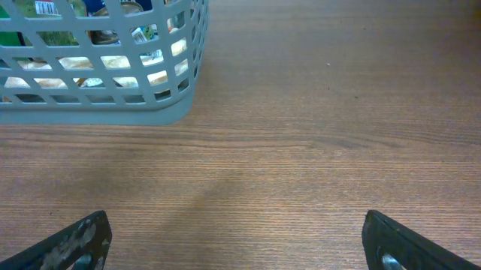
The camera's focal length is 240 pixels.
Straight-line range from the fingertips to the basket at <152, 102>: 198 mm.
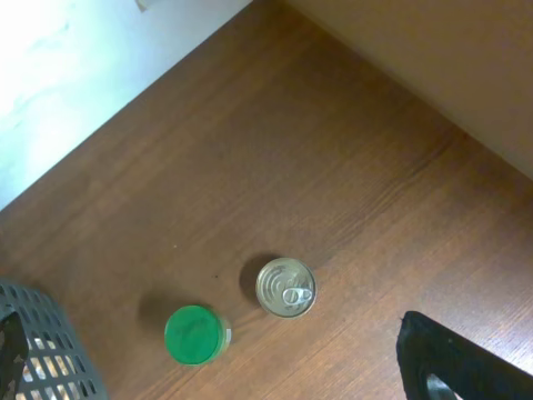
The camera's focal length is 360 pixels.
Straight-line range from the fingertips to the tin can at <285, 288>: 382 mm.
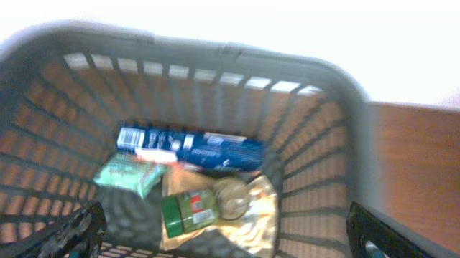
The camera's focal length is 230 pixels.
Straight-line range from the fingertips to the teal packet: 381 mm.
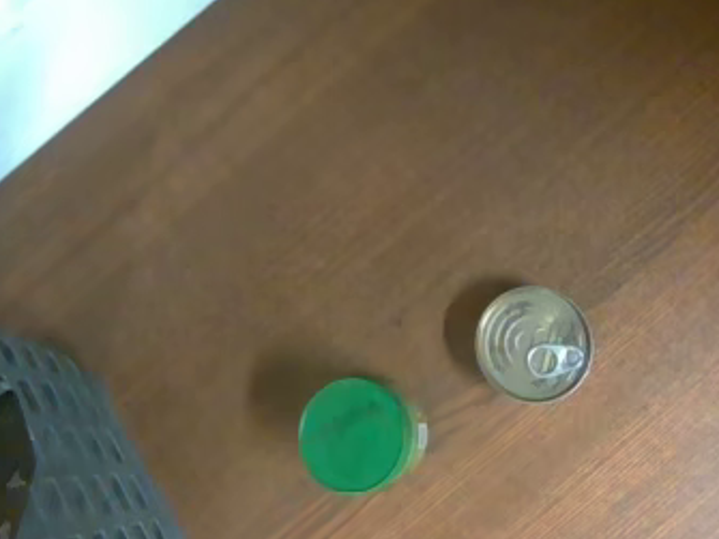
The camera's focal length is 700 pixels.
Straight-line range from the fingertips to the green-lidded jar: 341 mm.
